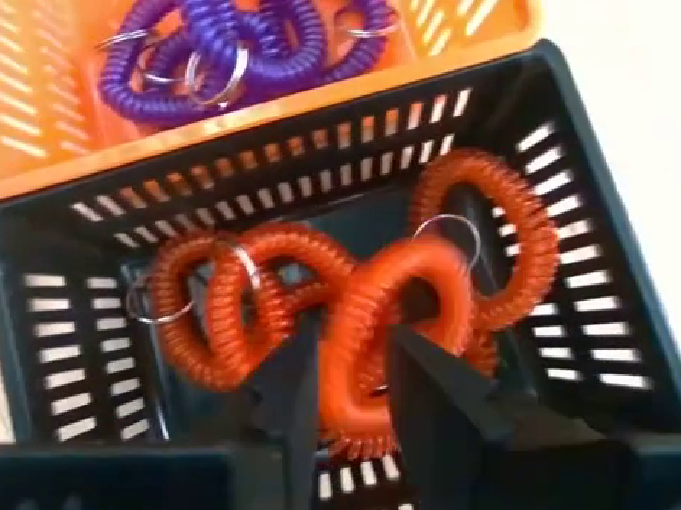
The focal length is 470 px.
In camera terms, does the TCP go up or down to point at the orange coil at [352, 379]? Answer in a sentence. Answer: In the wrist camera frame, the gripper points at the orange coil at [352, 379] by going down.
